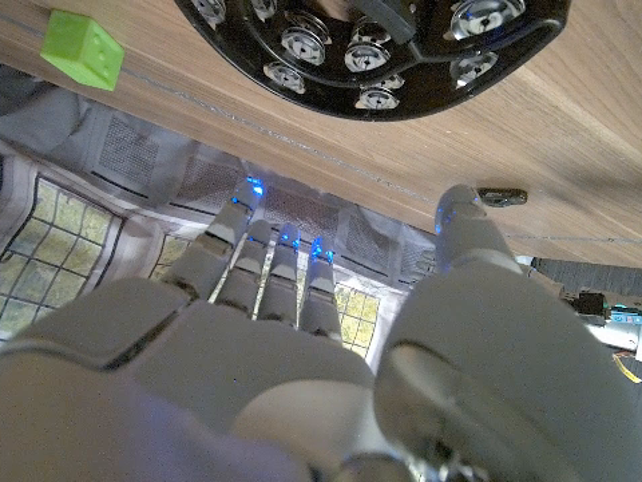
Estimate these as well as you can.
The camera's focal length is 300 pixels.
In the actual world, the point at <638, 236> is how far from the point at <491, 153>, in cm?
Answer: 35.2 centimetres
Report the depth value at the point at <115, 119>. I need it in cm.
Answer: 66.2 centimetres
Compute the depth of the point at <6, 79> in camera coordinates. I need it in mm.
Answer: 598 millimetres
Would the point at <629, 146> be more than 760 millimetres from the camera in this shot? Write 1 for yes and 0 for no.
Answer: 0
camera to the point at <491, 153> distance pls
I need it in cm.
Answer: 38.7 centimetres
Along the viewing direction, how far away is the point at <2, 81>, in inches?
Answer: 23.4 inches
